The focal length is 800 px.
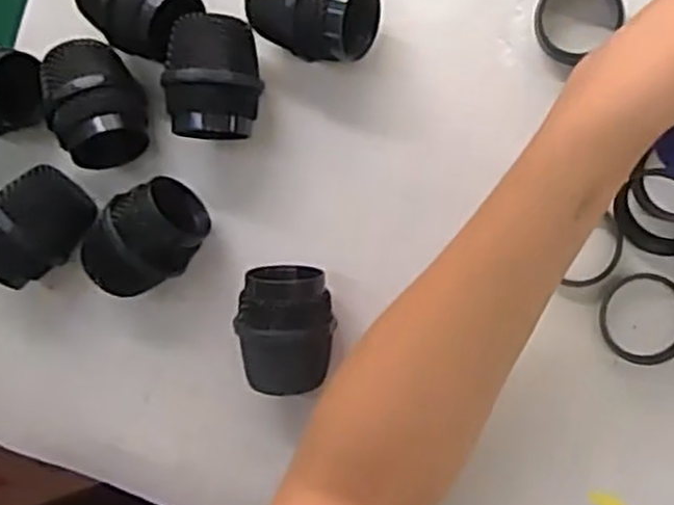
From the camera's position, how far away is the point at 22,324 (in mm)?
473

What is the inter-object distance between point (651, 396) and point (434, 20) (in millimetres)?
220

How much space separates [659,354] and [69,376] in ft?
1.04

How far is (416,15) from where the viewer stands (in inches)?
16.09

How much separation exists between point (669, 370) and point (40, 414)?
0.34 metres

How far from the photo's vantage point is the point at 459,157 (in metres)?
0.40

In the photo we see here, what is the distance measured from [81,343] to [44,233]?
6.8 cm

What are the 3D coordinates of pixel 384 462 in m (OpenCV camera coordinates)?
(0.020, 0.087, 0.329)

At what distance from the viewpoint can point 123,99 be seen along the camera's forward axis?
42.5cm

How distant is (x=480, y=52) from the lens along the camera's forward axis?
399 mm

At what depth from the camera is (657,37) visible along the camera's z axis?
9.76 inches

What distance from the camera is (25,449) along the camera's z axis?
1.546 ft

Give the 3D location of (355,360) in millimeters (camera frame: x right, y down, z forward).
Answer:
(9, 45, 337)

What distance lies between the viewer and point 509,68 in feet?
1.30

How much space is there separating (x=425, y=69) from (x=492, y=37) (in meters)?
0.04

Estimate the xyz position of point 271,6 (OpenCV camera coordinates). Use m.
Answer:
(-0.030, -0.118, 0.388)

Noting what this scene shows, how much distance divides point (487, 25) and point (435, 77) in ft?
0.12

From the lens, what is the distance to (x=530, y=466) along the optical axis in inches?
15.64
